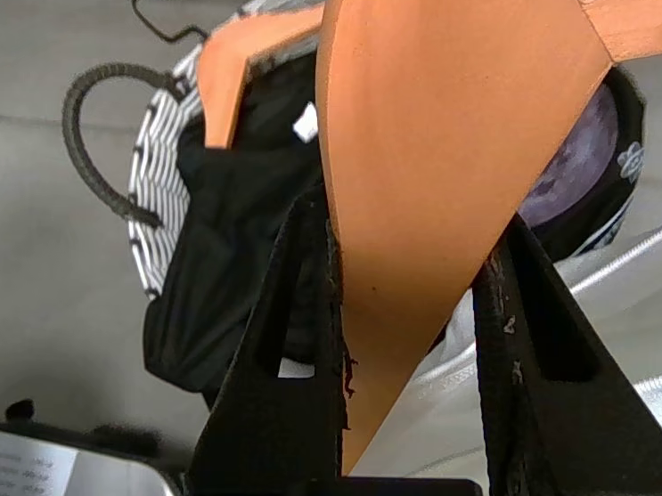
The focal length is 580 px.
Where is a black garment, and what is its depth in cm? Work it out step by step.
Location: (248, 180)
Endpoints: (207, 391), (266, 73)
Size in the image = sqrt((266 - 207)^2 + (391 - 73)^2) = 323 px
Real size: about 25.5 cm
Depth = focal length * real size / size in the image = 580 * 25.5 / 323 = 45.8 cm
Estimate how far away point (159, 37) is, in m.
0.903
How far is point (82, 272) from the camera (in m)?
0.787
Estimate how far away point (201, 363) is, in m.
0.401
